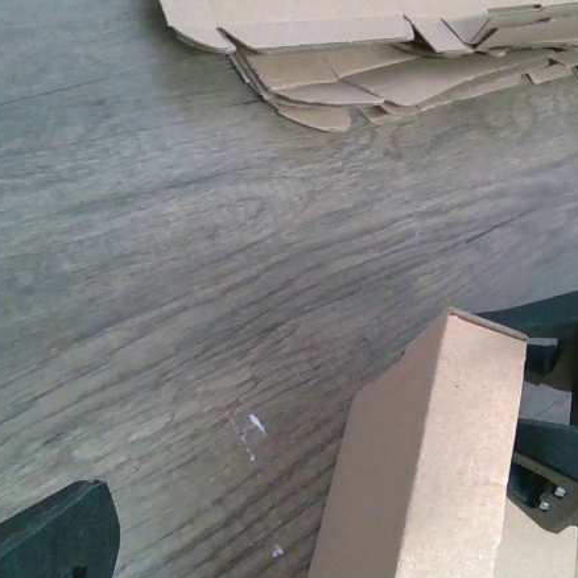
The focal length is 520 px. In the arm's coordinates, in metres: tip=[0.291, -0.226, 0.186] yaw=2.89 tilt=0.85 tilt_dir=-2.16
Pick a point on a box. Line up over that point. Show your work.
Box: at (408, 561)
Where the gripper would land: (224, 512)
Error right in the picture ≈ 0.034 m
Error up in the picture ≈ -0.014 m
Picture right, in the arm's axes = (cos(yaw), sin(yaw)) = (cos(2.89), sin(2.89)) = (-0.969, 0.249)
Picture up, in the arm's axes = (-sin(yaw), cos(yaw)) = (-0.249, -0.969)
Move = error right × picture right + error up × picture up = 0.034 × (-0.969, 0.249) + (-0.014) × (-0.249, -0.969) = (-0.029, 0.022) m
Goal = tip + move = (0.291, -0.226) + (-0.029, 0.022) = (0.262, -0.204) m
Length of the move = √((-0.029)² + 0.022²) = 0.036 m
Already lined up (within 0.02 m)? 0.036 ≥ 0.02, so no
